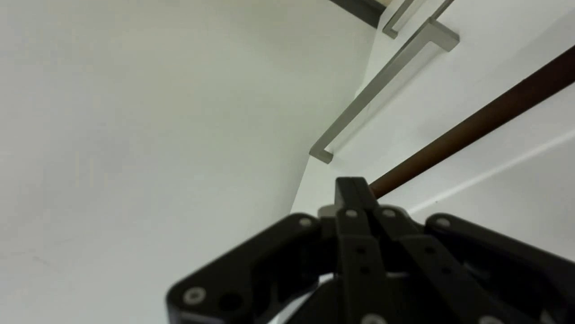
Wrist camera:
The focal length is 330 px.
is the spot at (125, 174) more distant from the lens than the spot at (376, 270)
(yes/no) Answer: Yes
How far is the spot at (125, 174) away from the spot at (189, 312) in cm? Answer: 47.2 centimetres
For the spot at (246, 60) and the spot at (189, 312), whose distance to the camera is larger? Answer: The spot at (246, 60)
